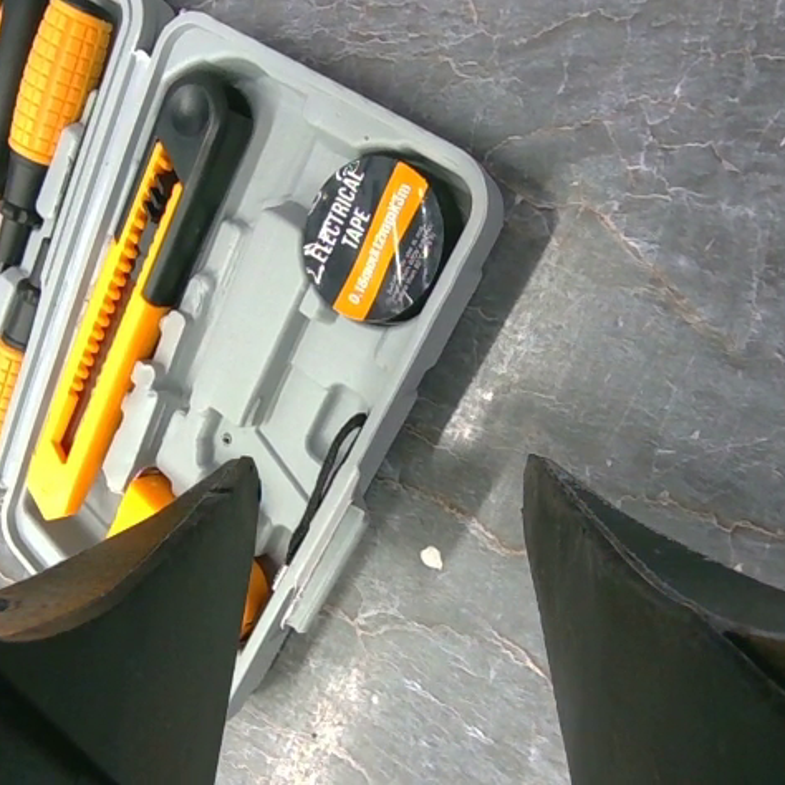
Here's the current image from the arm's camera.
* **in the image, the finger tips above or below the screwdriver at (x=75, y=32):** Below.
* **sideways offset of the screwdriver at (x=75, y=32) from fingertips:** Left by 10.2 centimetres.
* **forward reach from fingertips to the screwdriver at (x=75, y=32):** 15.2 centimetres.
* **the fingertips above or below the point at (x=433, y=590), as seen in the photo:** Above.
